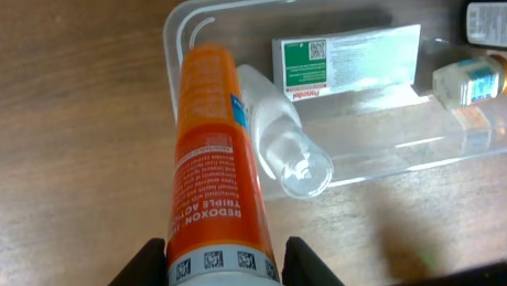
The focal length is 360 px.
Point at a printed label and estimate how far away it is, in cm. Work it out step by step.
Position in the image: (498, 24)
Edges: (498, 2), (498, 45)
Apparent span = 45 - 2 = 43 px
Real span ≈ 3.4 cm
Distance = focal length · real span / apparent span = 360 · 3.4 / 43 = 28.5 cm
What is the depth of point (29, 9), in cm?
27.2
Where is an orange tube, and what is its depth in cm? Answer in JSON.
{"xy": [219, 235], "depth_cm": 8.2}
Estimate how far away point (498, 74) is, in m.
0.31
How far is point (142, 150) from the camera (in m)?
0.32
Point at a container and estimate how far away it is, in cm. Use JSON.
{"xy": [386, 130], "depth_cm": 36.0}
